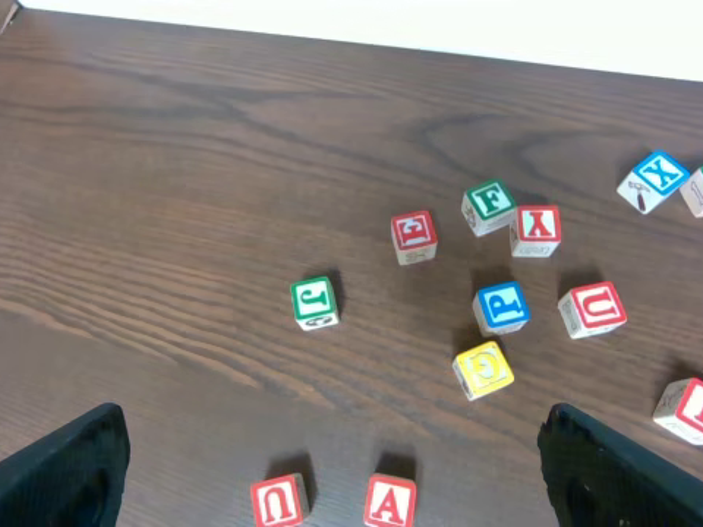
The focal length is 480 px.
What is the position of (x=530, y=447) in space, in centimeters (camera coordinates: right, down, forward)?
(12.5, 12.8, 33.6)

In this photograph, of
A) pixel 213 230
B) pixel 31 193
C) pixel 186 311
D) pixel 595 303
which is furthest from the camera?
pixel 31 193

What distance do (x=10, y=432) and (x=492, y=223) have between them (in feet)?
1.40

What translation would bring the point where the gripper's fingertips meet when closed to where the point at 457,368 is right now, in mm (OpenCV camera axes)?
(81, 41, 249)

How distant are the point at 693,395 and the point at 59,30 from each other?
0.71 m

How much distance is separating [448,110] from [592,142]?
127 mm

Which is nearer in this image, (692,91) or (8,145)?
(692,91)

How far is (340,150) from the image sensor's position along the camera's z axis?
0.44 m

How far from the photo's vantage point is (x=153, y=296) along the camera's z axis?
1.333 feet

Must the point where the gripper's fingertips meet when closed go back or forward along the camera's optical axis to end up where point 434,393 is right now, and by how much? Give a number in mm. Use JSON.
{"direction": "forward", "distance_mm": 260}

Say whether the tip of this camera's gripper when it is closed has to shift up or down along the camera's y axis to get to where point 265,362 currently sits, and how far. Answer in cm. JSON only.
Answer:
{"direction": "down", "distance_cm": 4.5}

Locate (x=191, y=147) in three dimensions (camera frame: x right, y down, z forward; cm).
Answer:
(-15.8, -11.5, 46.2)

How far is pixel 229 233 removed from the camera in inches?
16.61

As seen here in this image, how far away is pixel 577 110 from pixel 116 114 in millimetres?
453

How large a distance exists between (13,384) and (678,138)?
602 millimetres

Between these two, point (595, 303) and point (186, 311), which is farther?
point (186, 311)

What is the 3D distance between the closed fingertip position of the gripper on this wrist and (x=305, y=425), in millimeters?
276

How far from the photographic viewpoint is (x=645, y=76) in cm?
43.8

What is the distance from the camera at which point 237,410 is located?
0.36 metres

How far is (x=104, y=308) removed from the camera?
40.7 cm

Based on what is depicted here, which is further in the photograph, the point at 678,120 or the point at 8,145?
the point at 8,145

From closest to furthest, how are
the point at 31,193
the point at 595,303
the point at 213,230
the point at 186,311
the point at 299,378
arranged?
the point at 595,303 → the point at 299,378 → the point at 186,311 → the point at 213,230 → the point at 31,193

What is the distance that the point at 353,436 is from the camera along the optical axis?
349mm

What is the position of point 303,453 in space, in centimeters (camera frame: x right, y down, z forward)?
(-3.5, 14.0, 34.8)

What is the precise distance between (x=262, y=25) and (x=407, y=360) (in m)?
0.38

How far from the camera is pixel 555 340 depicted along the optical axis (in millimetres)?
361

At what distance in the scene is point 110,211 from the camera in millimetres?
443
